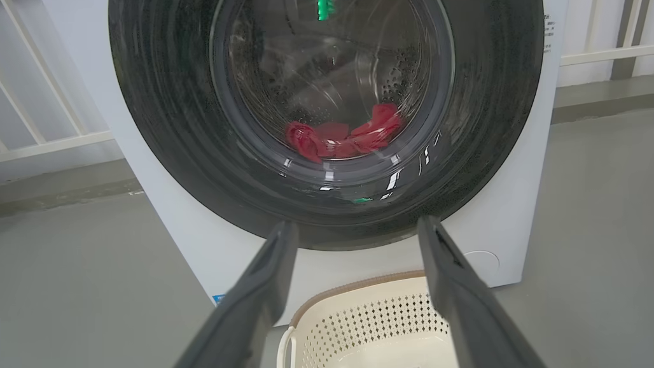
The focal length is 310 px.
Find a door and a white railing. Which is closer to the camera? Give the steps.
Door: pixel (152, 77), depth: about 30.3 cm
White railing: pixel (647, 45), depth: about 102.2 cm
Compare the depths: 30.3 < 102.2
Closer to the camera: door
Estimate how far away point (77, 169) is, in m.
1.139
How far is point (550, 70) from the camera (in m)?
0.379
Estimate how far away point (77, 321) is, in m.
0.667
